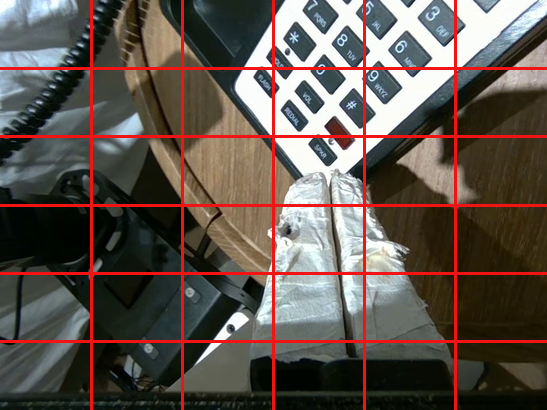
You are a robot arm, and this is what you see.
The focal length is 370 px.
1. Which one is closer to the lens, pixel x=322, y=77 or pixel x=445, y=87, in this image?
Pixel x=445, y=87
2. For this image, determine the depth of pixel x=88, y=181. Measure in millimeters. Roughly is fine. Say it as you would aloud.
Five hundred eleven millimetres
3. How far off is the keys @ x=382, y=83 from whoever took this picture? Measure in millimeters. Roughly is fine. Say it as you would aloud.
One hundred forty-eight millimetres
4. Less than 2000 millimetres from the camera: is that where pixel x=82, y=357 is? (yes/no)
Yes
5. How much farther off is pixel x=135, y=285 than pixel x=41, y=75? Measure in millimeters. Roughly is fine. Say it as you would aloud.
Sixty-six millimetres
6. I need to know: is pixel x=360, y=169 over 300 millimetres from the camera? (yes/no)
No
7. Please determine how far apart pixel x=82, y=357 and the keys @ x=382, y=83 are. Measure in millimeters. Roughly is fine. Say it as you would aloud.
One thousand one hundred sixty-five millimetres
